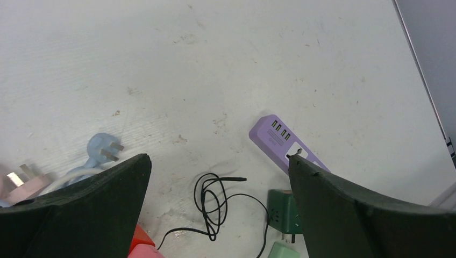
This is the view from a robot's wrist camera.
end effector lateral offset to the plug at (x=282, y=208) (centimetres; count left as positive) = -8.7
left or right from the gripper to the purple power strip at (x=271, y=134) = right
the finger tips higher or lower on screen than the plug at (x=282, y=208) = higher
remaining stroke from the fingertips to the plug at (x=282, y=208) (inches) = 1.9
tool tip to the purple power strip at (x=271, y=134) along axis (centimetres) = 14.9
